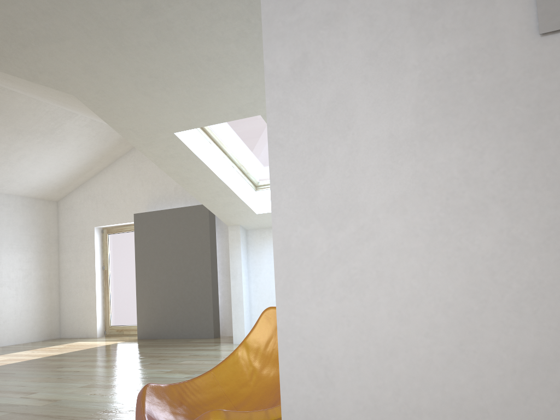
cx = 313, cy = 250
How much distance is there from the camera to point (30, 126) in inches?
295

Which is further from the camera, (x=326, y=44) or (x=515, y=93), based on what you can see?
(x=326, y=44)

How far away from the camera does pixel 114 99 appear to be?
4.74m

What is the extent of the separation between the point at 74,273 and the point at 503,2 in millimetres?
10362

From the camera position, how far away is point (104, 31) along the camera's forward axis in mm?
3972

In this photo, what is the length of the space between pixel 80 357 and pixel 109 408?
3.44 metres

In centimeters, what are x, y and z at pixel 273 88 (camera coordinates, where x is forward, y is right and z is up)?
(76, -6, 25)

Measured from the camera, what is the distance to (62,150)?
8379 mm

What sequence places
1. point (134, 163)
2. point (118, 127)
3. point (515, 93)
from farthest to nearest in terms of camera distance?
point (134, 163)
point (118, 127)
point (515, 93)

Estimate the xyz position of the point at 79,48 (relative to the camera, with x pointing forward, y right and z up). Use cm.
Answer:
(418, -201, 173)

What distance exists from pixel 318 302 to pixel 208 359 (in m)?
5.22

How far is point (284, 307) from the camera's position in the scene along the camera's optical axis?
74cm

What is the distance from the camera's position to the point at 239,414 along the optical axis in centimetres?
131

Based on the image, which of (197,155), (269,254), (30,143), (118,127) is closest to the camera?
(118,127)

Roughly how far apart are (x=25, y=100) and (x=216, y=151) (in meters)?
3.27

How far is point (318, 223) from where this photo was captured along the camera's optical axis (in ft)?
2.37

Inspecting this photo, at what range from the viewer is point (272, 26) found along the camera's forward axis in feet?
2.52

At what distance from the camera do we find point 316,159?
0.73m

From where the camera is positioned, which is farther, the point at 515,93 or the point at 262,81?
the point at 262,81

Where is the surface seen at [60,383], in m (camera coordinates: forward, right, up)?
(4.58, -2.39, -1.26)

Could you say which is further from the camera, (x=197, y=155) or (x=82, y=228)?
(x=82, y=228)

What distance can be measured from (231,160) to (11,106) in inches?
138

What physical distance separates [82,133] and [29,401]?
561 cm
